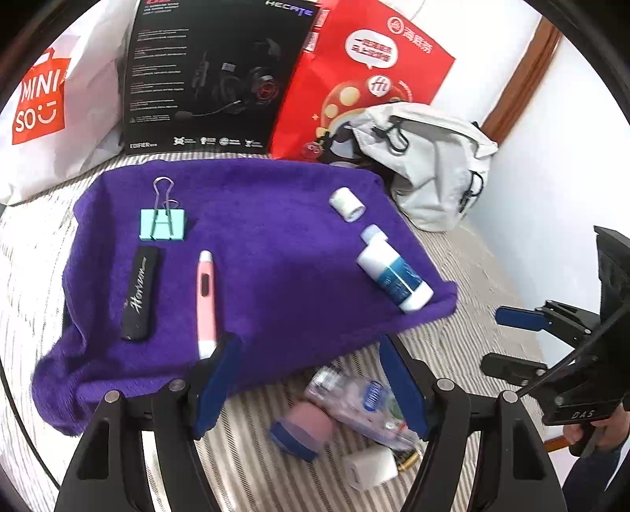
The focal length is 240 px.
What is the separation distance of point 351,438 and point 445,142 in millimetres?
337

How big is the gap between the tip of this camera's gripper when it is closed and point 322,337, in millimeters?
59

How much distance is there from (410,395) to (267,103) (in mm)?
328

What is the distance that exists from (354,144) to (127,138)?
324mm

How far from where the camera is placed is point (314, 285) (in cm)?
21.3

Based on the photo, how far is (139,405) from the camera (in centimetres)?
6.1

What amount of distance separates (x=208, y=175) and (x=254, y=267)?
11.3 centimetres

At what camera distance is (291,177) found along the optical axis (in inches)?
10.37

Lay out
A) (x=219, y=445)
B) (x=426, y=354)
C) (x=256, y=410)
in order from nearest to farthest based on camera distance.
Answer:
(x=219, y=445)
(x=256, y=410)
(x=426, y=354)

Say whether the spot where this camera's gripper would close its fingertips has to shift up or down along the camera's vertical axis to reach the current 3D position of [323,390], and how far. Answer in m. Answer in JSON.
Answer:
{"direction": "down", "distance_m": 0.041}

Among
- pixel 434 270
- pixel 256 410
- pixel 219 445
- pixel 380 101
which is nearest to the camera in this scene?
pixel 219 445

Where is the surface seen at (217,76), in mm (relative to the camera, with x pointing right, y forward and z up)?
(-109, 197, 229)

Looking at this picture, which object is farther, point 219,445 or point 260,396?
point 260,396

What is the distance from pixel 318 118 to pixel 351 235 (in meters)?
0.166

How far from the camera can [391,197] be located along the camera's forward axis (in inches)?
14.07

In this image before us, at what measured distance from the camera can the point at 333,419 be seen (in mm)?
154

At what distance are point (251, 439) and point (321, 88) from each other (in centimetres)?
36.0

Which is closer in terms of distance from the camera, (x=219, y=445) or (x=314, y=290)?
(x=219, y=445)

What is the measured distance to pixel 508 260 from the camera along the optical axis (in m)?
0.506

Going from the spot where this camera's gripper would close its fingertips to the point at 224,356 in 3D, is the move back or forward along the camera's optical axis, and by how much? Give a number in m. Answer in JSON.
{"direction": "back", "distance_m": 0.039}

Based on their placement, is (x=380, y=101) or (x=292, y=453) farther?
(x=380, y=101)

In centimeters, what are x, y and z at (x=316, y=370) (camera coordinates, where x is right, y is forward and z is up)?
(0.4, 17.2, -7.3)

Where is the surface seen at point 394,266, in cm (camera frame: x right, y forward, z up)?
(7.7, 21.4, 0.6)

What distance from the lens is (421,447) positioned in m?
0.155

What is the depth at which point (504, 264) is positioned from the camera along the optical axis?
0.518m

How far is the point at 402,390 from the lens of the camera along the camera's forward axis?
8.3cm

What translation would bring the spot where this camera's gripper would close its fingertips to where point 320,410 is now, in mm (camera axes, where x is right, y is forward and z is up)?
(6, 11, -56)
